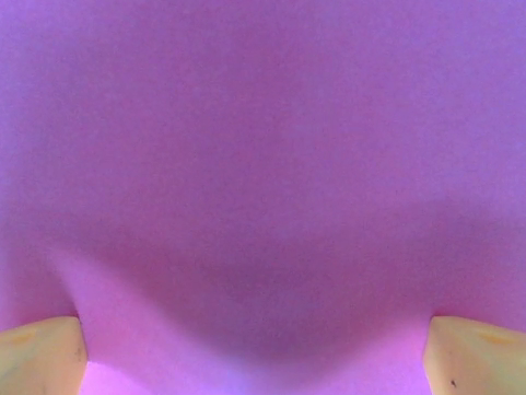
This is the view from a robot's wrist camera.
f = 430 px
Question: Verify: TCP axis passes within 2 cm of the pink sheet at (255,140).
Answer: no

